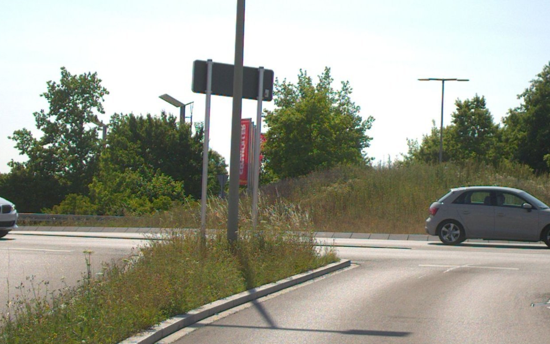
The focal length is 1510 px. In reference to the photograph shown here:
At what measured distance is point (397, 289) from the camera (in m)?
19.4

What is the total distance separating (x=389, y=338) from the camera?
44.5 feet

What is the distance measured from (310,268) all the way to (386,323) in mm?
6110

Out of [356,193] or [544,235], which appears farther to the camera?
[356,193]

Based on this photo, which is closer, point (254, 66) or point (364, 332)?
point (364, 332)

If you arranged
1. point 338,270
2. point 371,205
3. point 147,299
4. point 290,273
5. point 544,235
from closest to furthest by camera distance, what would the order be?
point 147,299
point 290,273
point 338,270
point 544,235
point 371,205

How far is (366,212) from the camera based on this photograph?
4748 cm

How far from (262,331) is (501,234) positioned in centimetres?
2231

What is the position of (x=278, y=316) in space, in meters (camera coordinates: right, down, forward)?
(0.04, 1.46, 15.42)

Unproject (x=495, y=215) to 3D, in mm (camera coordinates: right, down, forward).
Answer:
(5218, 1027, 35624)

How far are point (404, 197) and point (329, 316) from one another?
33.1m

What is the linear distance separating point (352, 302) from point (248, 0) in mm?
6626

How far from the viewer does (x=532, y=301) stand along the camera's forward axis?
18112mm

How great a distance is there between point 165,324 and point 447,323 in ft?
10.5

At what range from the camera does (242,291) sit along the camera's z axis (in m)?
17.0

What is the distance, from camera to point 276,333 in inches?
544

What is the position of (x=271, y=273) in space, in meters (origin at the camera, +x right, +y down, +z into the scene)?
(-0.04, 1.24, 18.52)

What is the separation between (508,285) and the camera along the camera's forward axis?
804 inches

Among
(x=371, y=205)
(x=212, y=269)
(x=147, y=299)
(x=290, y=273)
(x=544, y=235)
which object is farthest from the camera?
(x=371, y=205)

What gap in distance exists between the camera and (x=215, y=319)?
14945mm

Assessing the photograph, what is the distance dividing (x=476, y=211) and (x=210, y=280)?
19.8 meters

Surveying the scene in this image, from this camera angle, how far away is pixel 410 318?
15.5 metres

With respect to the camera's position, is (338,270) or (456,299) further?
(338,270)
